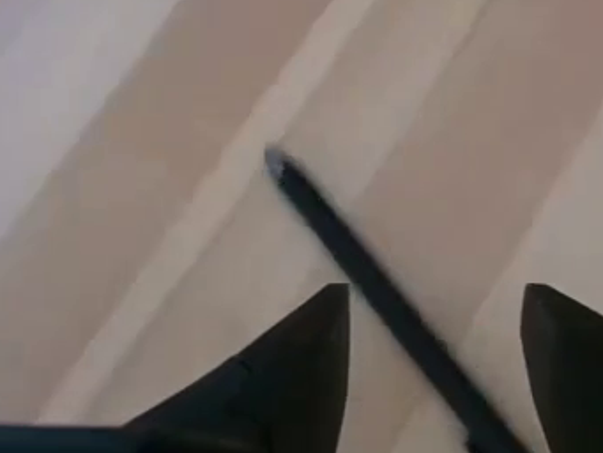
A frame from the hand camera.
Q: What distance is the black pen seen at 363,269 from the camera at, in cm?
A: 17.1 cm.
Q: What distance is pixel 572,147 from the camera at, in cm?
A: 16.9 cm.
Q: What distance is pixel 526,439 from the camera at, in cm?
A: 15.4 cm.
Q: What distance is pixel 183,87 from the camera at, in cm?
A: 20.1 cm.
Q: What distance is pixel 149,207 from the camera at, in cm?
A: 19.3 cm.
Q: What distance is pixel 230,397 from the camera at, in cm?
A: 6.5 cm.
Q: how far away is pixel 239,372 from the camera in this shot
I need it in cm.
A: Approximately 7.1 cm.
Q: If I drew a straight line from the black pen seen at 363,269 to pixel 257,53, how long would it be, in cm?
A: Close to 8.4 cm.
